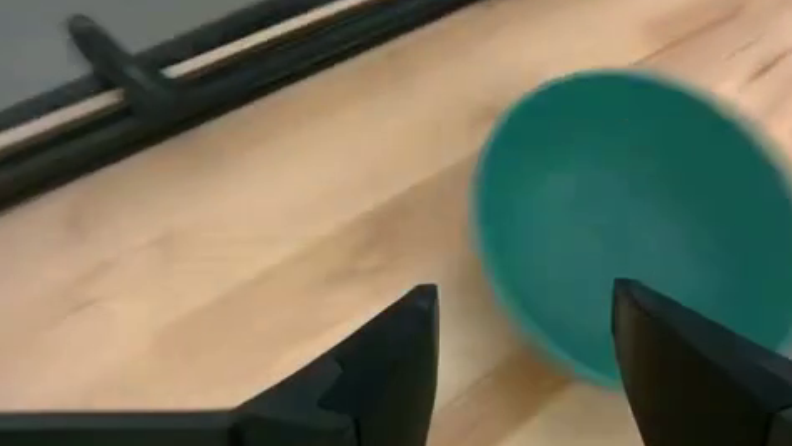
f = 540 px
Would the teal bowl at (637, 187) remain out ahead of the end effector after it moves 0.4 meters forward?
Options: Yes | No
No
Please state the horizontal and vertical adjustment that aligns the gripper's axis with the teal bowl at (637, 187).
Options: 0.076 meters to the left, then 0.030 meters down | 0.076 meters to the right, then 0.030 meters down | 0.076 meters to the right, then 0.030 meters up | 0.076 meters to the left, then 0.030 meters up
0.076 meters to the right, then 0.030 meters down
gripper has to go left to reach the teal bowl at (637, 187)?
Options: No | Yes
No
